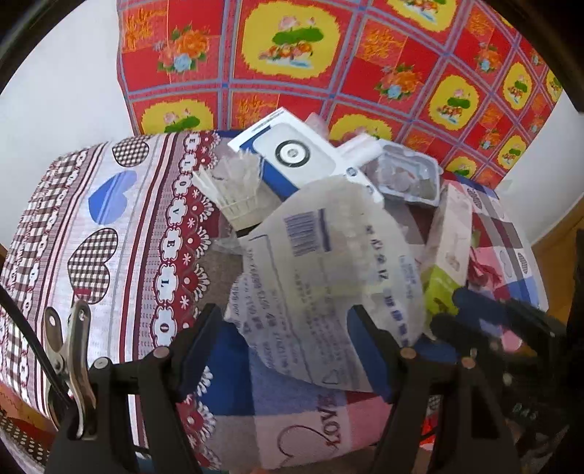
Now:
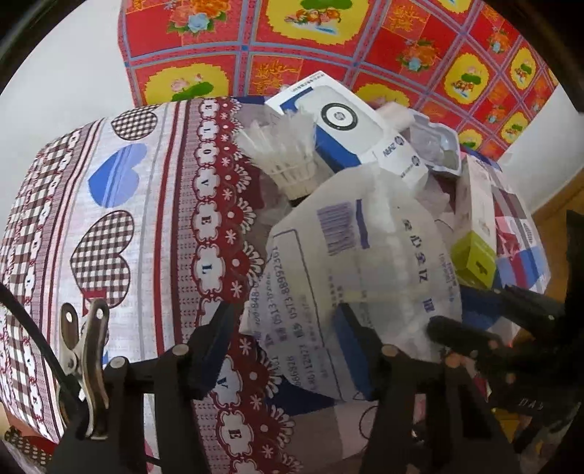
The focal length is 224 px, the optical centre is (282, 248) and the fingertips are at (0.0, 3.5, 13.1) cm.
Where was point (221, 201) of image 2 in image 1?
[185, 229]
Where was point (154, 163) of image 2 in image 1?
[140, 190]
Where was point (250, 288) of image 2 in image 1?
[196, 302]
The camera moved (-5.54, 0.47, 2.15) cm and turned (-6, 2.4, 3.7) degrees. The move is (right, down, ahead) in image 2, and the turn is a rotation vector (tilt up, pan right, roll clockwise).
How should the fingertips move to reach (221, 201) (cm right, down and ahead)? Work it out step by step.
Match in image 1: (185, 229)
Lens distortion: too large to triangulate
Depth by eye ≈ 17.6 cm
Right of the camera ≈ -5.0 cm
Down from the camera ≈ -3.8 cm
Offset = (right, down, depth) − fingertips = (-5.0, -3.8, 17.6) − (0.0, 3.5, 13.1) = (-5.0, -7.3, 4.5) cm
Is that point where the fingertips would close? no
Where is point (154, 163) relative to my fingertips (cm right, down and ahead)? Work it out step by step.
Match in image 1: (140, 190)
Lens distortion: too large to triangulate
Depth by eye ≈ 18.3 cm
Right of the camera ≈ -12.6 cm
Down from the camera ≈ -8.3 cm
Offset = (right, down, depth) − fingertips = (-12.6, -8.3, 18.3) − (0.0, 3.5, 13.1) = (-12.6, -11.8, 5.2) cm
Is that point where the fingertips would close? no
